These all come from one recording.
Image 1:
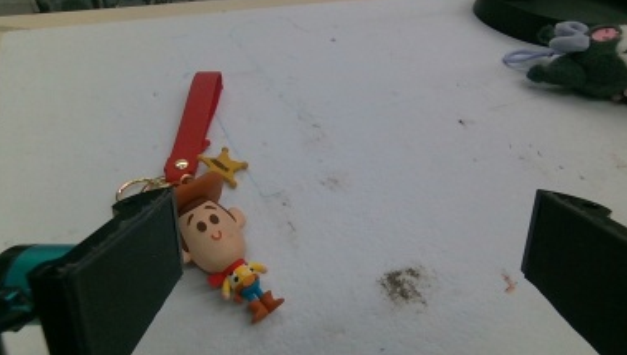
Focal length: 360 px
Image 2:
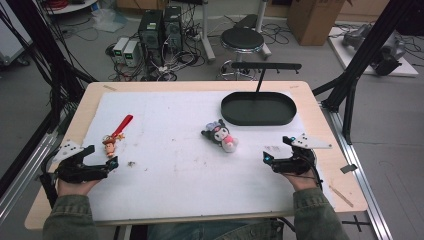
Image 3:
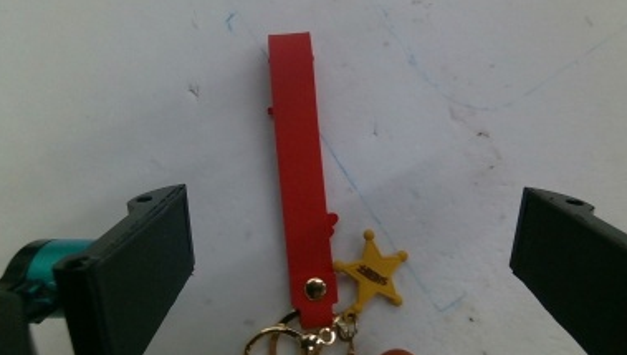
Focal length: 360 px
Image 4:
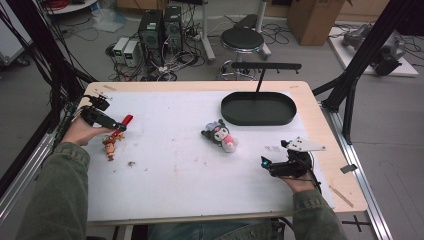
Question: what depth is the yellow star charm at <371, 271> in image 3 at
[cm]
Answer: About 13.1 cm.

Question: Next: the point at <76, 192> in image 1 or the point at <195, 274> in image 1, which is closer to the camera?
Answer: The point at <195, 274> in image 1.

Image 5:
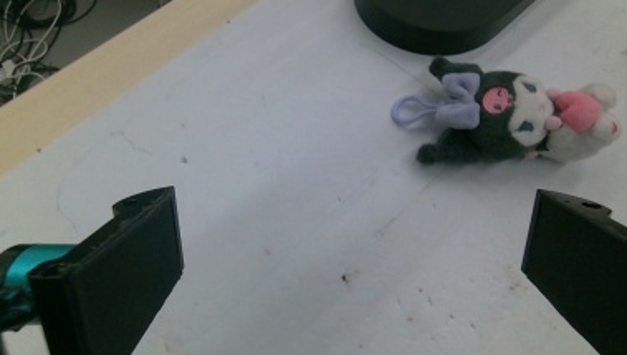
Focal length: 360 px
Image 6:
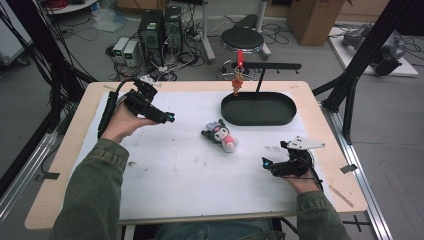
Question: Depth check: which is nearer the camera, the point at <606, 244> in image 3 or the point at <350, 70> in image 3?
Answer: The point at <606, 244> in image 3.

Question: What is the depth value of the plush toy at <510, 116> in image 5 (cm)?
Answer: About 24.1 cm.

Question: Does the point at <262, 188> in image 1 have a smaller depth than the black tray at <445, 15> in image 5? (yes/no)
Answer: Yes.

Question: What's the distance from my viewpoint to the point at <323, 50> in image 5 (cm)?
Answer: About 33.0 cm.

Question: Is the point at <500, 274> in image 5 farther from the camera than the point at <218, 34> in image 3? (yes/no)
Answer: Yes.

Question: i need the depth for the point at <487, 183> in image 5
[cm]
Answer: About 27.3 cm.

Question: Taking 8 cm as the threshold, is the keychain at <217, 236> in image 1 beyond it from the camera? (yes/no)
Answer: Yes.

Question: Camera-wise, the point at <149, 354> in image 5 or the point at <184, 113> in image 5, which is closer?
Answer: The point at <149, 354> in image 5.

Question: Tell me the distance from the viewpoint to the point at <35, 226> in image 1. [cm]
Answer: About 17.7 cm.

